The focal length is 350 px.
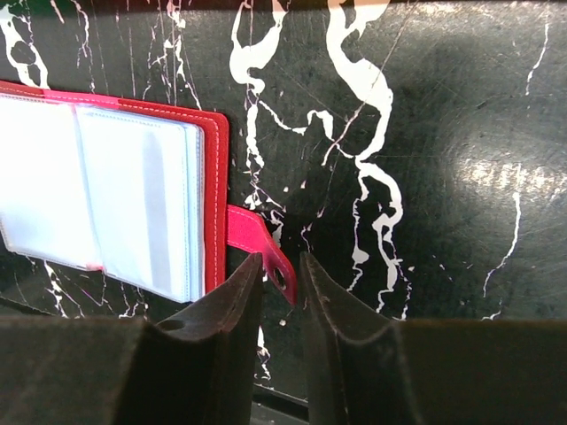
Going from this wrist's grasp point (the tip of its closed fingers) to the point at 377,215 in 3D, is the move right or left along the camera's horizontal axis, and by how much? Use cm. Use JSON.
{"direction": "right", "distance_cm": 4.0}

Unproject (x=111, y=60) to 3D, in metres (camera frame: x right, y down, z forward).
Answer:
(-0.079, -0.071, 0.158)

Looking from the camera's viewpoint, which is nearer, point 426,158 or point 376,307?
point 426,158

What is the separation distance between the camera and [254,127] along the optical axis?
0.14 metres

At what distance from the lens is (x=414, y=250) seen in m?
0.14

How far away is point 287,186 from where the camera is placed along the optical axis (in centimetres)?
15.1

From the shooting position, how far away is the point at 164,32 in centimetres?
14.3

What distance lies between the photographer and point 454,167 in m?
0.12

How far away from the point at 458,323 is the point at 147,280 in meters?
0.18

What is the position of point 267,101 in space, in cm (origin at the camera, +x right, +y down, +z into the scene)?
(-0.7, -4.6, 13.9)

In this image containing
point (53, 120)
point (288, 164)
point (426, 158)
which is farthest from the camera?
point (53, 120)

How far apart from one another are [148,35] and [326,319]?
0.14 m

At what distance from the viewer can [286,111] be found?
0.14 meters

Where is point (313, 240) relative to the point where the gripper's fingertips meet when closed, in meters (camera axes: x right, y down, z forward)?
(0.015, -0.009, 0.007)

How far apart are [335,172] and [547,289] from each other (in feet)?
0.30

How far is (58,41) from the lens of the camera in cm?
16.4

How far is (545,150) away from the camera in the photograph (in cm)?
11.2

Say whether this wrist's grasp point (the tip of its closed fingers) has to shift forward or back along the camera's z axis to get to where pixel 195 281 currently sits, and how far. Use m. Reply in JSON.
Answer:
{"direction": "forward", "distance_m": 0.029}

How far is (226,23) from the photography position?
0.436 ft

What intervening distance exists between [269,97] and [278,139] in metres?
0.02

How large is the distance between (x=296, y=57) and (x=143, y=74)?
0.239 ft

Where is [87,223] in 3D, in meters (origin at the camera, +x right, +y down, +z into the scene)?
(-0.108, 0.004, 0.189)

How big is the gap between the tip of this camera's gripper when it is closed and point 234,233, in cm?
3.1

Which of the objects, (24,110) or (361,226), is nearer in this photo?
(361,226)

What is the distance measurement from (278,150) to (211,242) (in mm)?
56

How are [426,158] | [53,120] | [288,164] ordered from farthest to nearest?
[53,120] → [288,164] → [426,158]

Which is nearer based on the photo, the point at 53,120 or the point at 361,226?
the point at 361,226
